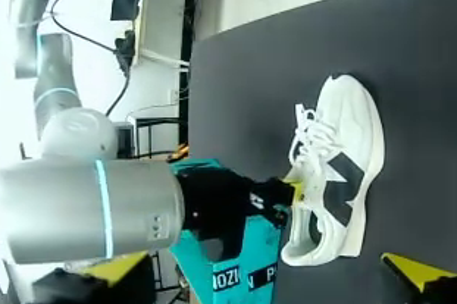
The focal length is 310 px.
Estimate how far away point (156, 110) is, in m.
3.268
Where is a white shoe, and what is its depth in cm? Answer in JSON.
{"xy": [337, 150], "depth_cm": 41.4}
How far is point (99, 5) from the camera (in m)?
2.631
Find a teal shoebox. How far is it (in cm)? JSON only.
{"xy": [232, 290], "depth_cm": 63.3}
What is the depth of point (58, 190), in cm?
21.9
